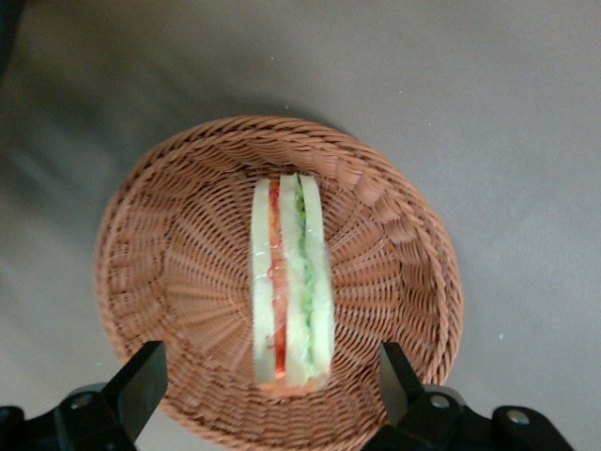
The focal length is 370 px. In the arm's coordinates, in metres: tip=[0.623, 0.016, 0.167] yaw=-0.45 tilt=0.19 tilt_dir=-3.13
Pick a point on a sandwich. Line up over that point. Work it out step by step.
Sandwich: pixel (289, 283)
Where the gripper would land: (299, 290)
Gap right in the picture ≈ -0.007 m
Gap up in the picture ≈ 0.003 m
Picture right, in the arm's axes = (cos(yaw), sin(yaw)) = (cos(-0.45), sin(-0.45)) = (0.900, -0.435)
Picture up, in the arm's axes = (-sin(yaw), cos(yaw)) = (0.435, 0.900)
Move = gap right * picture right + gap up * picture up = -0.007 * (0.900, -0.435) + 0.003 * (0.435, 0.900) = (-0.005, 0.006) m
Goal = tip + move = (0.623, 0.016) + (-0.005, 0.006) = (0.618, 0.022) m
Distance to move = sqrt((-0.005)^2 + 0.006^2) = 0.008 m
Lined up before moving (within 0.02 m)? 0.008 < 0.02, so yes
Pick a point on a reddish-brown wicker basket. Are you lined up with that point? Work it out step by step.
Reddish-brown wicker basket: pixel (142, 255)
Where the gripper would land: (299, 290)
Gap right in the picture ≈ -0.153 m
Gap up in the picture ≈ -0.006 m (measured parallel to the ground, though from here the point appears above the landing spot)
Picture right, in the arm's axes = (cos(yaw), sin(yaw)) = (cos(-0.45), sin(-0.45)) = (0.900, -0.435)
Picture up, in the arm's axes = (-sin(yaw), cos(yaw)) = (0.435, 0.900)
Move = gap right * picture right + gap up * picture up = -0.153 * (0.900, -0.435) + (-0.006) * (0.435, 0.900) = (-0.140, 0.061) m
Goal = tip + move = (0.623, 0.016) + (-0.140, 0.061) = (0.483, 0.077) m
Distance to move = sqrt((-0.140)^2 + 0.061^2) = 0.153 m
Lined up (within 0.02 m)? 0.153 >= 0.02, so no
